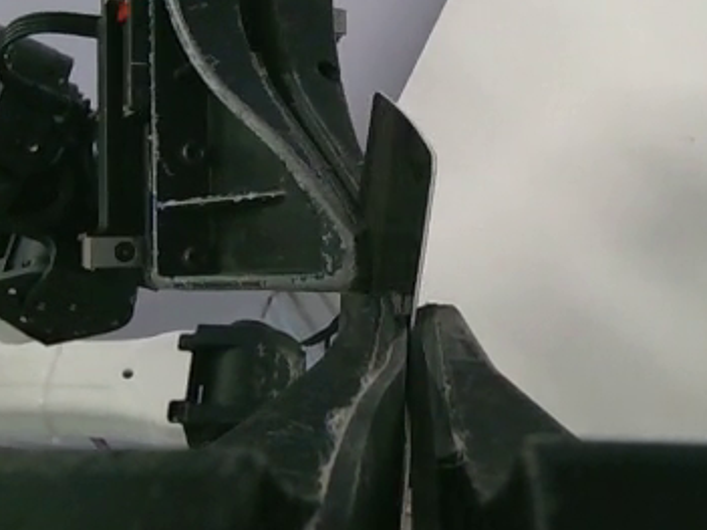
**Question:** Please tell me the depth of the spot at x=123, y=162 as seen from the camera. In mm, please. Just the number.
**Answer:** 237

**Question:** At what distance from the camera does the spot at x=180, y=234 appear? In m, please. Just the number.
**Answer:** 0.220

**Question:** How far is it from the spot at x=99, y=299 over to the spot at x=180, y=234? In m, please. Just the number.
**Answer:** 0.151

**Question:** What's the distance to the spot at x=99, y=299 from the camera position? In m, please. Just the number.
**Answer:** 0.355

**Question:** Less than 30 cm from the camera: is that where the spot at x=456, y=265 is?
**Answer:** No

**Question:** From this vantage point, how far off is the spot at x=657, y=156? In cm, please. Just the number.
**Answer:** 42.1

